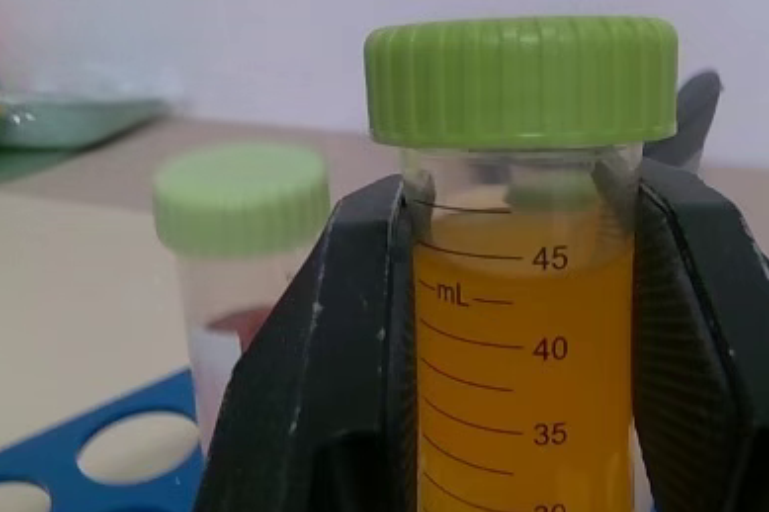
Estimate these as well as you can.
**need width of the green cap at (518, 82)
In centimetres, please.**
1.2 cm

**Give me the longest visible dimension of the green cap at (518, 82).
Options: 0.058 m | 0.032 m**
0.032 m

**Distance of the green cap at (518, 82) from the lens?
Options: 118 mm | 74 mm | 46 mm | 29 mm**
74 mm

